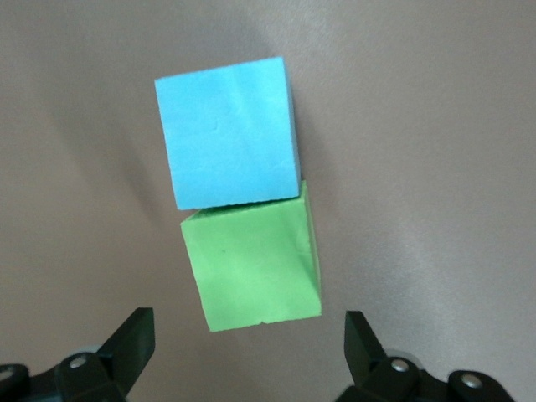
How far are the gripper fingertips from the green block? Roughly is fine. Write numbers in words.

four centimetres

